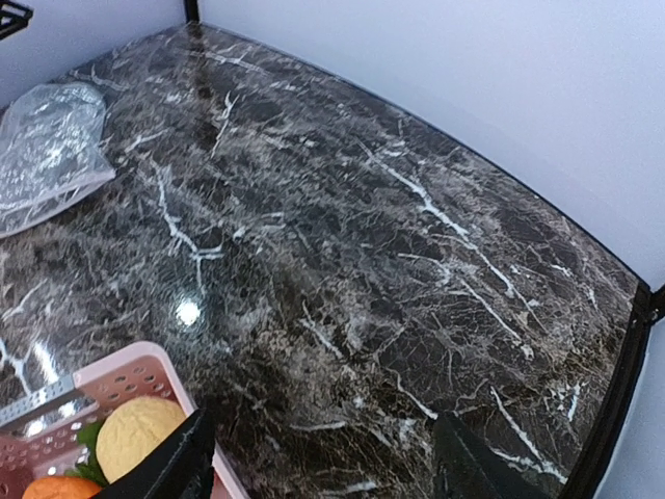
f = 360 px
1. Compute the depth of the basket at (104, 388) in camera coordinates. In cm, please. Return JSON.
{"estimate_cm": 18.6}
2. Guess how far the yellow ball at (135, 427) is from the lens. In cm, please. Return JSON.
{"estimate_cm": 16.7}
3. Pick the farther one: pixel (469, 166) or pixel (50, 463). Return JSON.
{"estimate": "pixel (469, 166)"}
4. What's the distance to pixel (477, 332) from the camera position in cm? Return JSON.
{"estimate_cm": 29.8}
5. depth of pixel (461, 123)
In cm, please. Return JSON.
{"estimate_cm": 47.7}
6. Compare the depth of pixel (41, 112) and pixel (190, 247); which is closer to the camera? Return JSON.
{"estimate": "pixel (190, 247)"}
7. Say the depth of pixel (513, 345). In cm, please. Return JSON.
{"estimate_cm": 29.0}
